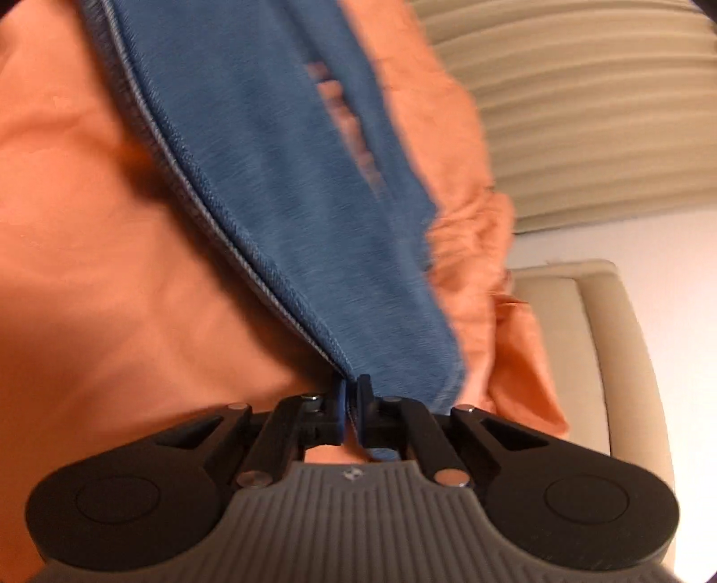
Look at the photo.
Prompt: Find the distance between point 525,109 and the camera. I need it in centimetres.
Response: 123.1 centimetres

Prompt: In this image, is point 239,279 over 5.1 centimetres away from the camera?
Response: yes

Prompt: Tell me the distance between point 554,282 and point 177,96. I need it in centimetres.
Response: 138.7 centimetres

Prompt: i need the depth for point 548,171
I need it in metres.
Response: 1.397 metres

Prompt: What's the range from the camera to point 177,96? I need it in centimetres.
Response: 9.5 centimetres

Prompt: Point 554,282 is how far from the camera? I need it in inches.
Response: 46.9 inches

